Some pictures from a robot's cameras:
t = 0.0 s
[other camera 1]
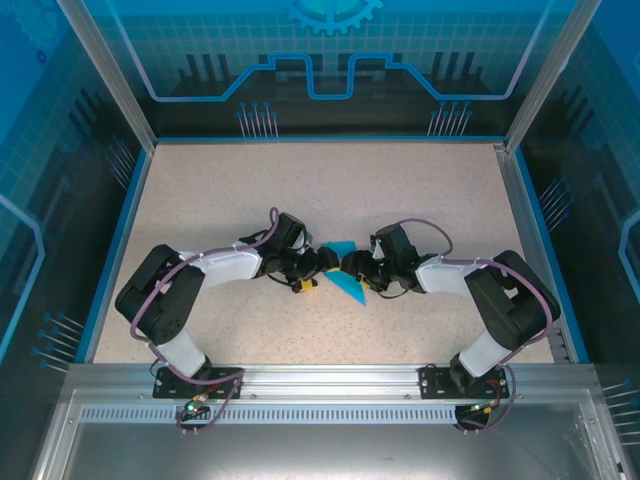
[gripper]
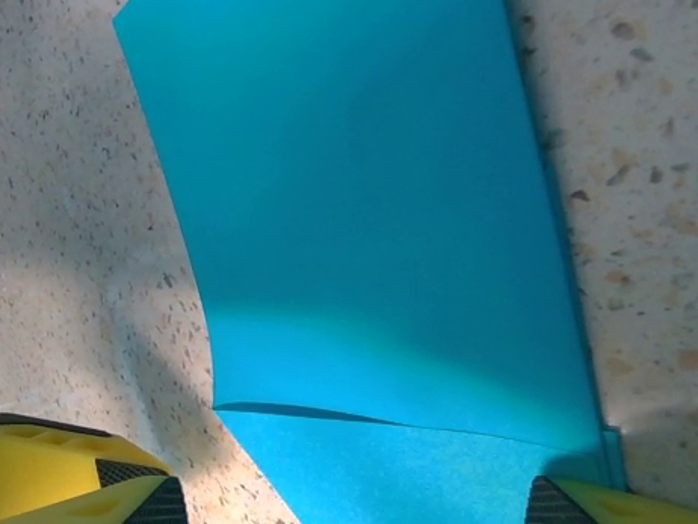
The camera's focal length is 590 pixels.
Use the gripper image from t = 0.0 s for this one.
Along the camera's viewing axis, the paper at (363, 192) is 0.106 meters out.
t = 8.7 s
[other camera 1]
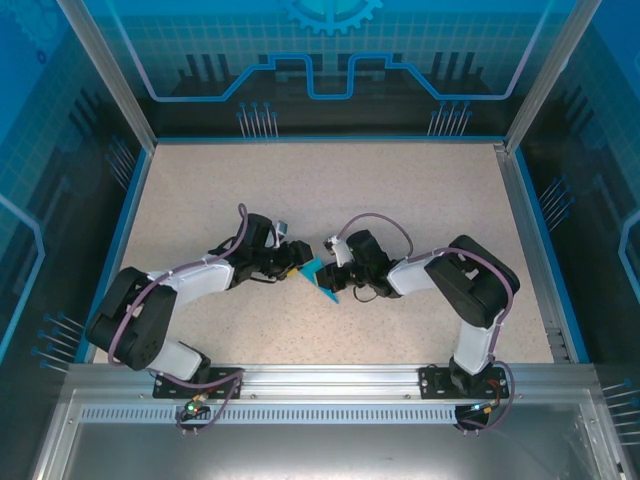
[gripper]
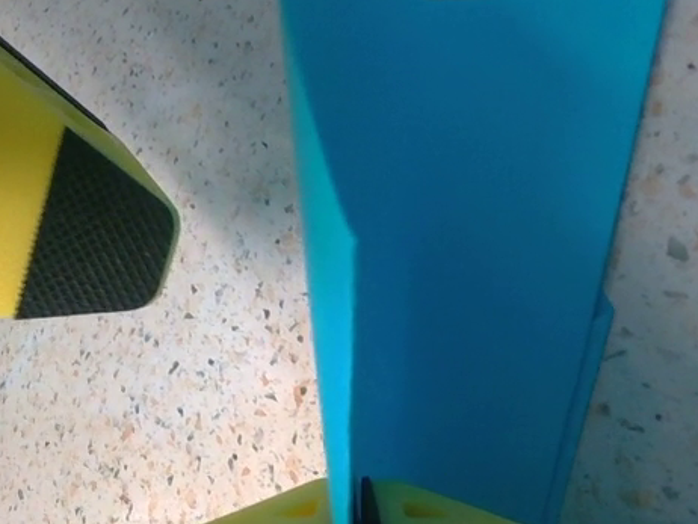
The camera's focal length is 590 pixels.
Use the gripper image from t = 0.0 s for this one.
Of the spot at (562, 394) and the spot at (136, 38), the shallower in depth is the spot at (562, 394).
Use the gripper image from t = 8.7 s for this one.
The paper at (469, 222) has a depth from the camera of 0.110 meters.
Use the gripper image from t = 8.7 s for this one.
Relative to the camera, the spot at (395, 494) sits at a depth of 0.080 meters.
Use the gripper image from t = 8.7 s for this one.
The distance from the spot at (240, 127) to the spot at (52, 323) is 0.102 meters.
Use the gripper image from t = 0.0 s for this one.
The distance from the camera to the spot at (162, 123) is 0.152 meters.
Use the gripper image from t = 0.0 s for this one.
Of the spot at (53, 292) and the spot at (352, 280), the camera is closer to the spot at (352, 280).
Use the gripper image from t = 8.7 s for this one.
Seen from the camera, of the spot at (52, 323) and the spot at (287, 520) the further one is the spot at (52, 323).
